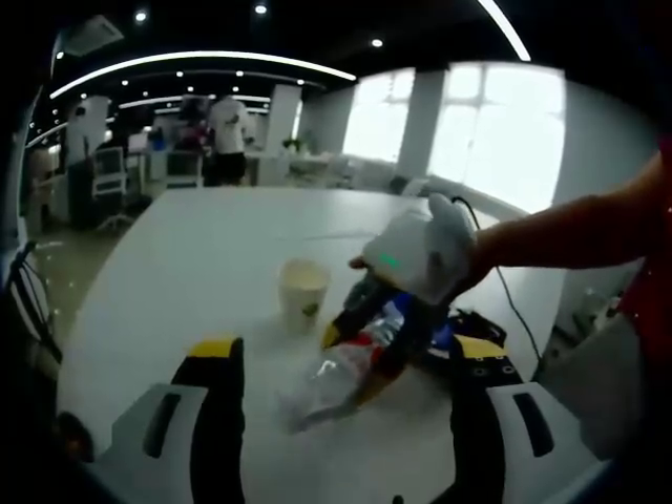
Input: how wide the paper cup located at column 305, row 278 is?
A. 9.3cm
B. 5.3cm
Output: B
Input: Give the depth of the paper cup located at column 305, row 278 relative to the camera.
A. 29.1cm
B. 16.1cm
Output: A
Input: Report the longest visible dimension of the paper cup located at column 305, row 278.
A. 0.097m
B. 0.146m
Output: A
